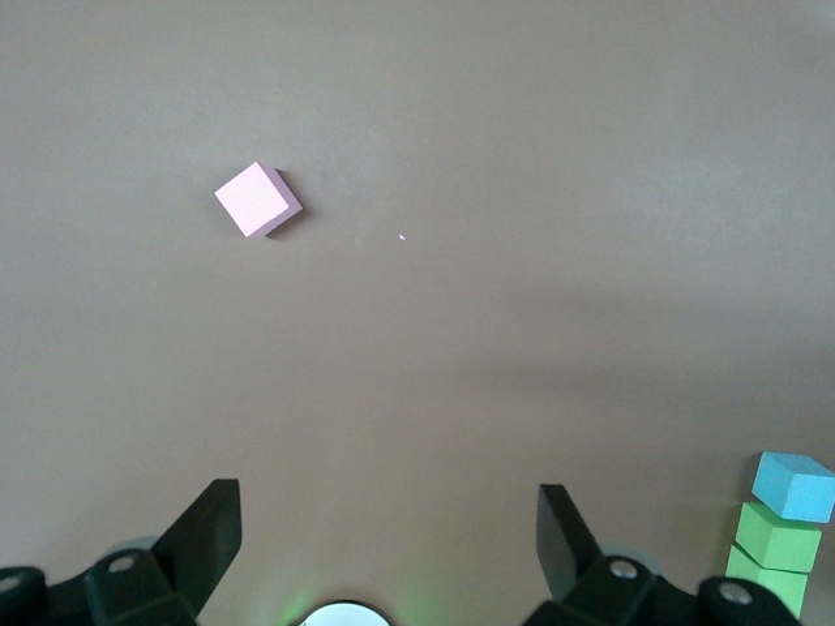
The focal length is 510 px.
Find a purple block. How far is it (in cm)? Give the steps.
Position in the image: (256, 196)
Endpoints: (239, 173), (277, 226)
Size in the image = √((277 - 239)² + (226 - 173)²) = 65 px
True size ≈ 6.9 cm
Depth = focal length × true size / size in the image = 510 × 6.9 / 65 = 54.1 cm
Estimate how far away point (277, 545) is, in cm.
71.4
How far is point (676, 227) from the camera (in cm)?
61.2
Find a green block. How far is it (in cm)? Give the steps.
Position in the image: (780, 544)
Endpoints: (768, 567), (782, 520)
Size in the image = √((782 - 768)² + (567 - 520)²) = 49 px
True size ≈ 6.4 cm
Depth = focal length × true size / size in the image = 510 × 6.4 / 49 = 66.6 cm
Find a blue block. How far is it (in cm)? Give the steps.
Position in the image: (792, 483)
Endpoints: (791, 519), (798, 456)
Size in the image = √((798 - 791)² + (519 - 456)²) = 63 px
True size ≈ 8.1 cm
Depth = focal length × true size / size in the image = 510 × 8.1 / 63 = 65.6 cm
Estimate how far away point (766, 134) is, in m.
0.588
